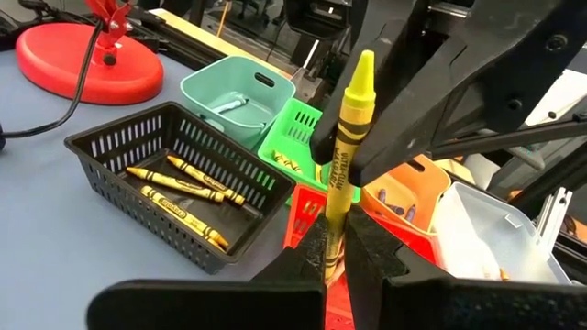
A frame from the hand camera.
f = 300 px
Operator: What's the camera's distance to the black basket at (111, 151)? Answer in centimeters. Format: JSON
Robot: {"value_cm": 25.1}
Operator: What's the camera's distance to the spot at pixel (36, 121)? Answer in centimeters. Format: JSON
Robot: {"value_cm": 27.8}
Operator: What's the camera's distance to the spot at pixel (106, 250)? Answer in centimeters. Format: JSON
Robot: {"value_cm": 22.0}
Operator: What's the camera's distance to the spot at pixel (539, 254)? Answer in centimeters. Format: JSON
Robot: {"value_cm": 36.6}
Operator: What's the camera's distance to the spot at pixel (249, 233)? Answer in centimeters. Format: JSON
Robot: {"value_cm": 27.5}
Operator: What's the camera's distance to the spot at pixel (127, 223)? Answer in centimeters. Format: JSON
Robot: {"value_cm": 24.2}
